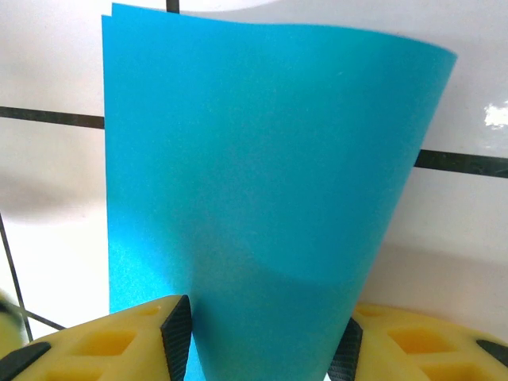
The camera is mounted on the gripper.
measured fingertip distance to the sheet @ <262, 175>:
4.5 cm
